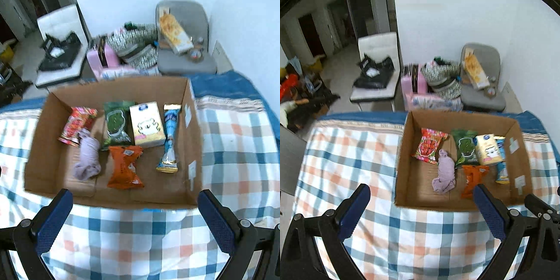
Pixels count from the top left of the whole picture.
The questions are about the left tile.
Prompt: Estimate the camera's range to point <228, 35>.
[A] 24.2 inches
[B] 39.0 inches
[C] 63.0 inches
[D] 15.0 inches
Response: A

Prompt: how far between point <186, 85> and the blue wrapper at <170, 140>
[A] 4.8 inches
[B] 2.3 inches
[C] 10.1 inches
Response: A

Prompt: i need the depth for the orange bag at <125, 168>
[A] 11.1 inches
[B] 5.0 inches
Response: A

Prompt: Length of the straight line joining the open cardboard box at <37, 157> and the cream tissue pack at <147, 125>?
[A] 9.8 inches
[B] 17.1 inches
[C] 51.2 inches
[D] 29.6 inches
Response: A

Prompt: How far does the checked cloth at <234, 152> sit from the orange bag at <125, 168>?
[A] 5.7 inches
[B] 10.1 inches
Response: B

Prompt: Which one is more distant from the lens: the open cardboard box at <37, 157> or the red snack bag at <76, 126>?
[A] the open cardboard box
[B] the red snack bag
Response: B

